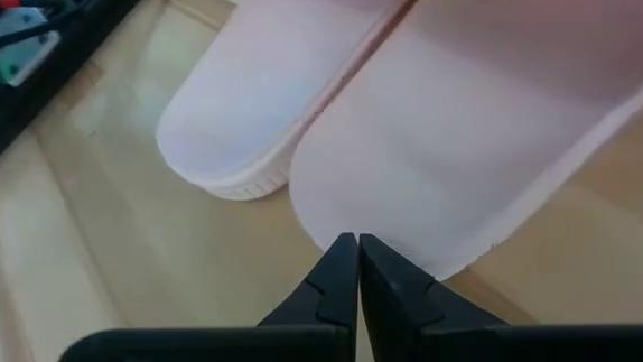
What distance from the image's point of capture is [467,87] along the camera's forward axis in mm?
122

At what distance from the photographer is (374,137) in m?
0.129

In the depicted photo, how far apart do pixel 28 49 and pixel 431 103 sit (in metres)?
0.309

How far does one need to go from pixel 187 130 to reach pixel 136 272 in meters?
0.079

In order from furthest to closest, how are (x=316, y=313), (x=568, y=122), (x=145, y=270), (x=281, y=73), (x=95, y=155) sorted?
(x=95, y=155), (x=145, y=270), (x=281, y=73), (x=568, y=122), (x=316, y=313)

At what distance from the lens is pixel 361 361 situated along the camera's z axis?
126 millimetres

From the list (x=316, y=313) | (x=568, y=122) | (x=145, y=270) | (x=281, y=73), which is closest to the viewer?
(x=316, y=313)

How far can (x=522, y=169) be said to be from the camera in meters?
0.107

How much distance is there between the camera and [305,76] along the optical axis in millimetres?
153

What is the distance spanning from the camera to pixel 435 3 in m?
0.138

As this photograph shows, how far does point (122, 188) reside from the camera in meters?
0.217

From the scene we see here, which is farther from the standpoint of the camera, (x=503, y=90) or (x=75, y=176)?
(x=75, y=176)

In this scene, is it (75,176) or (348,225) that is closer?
(348,225)

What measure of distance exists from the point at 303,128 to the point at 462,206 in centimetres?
6.6

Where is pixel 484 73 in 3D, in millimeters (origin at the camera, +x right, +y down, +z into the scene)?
(55, -36, 121)

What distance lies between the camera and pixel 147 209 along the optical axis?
20.2 centimetres

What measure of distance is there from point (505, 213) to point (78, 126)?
0.281 m

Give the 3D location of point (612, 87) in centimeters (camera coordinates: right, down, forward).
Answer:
(8.5, -2.7, 10.3)

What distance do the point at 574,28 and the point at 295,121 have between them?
0.098 meters

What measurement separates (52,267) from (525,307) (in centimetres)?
24.5

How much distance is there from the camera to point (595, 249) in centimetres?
11.1

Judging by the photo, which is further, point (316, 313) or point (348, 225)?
point (348, 225)

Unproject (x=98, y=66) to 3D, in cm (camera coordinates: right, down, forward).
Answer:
(-17.2, -8.8, 28.7)
